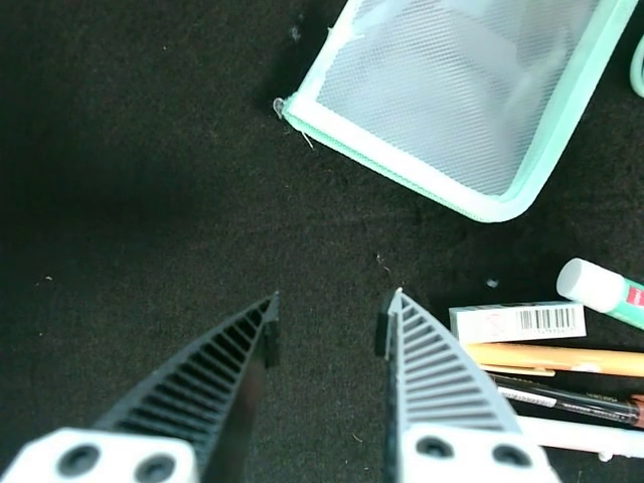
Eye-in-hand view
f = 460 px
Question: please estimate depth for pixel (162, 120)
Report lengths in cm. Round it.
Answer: 22 cm.

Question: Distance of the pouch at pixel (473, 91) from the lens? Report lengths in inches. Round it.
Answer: 9 in.

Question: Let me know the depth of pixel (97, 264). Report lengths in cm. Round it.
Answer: Roughly 22 cm from the viewpoint.

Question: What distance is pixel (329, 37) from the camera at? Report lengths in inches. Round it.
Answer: 9 in, roughly.

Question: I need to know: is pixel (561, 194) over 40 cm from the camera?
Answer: No.

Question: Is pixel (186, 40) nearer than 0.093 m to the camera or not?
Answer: No.

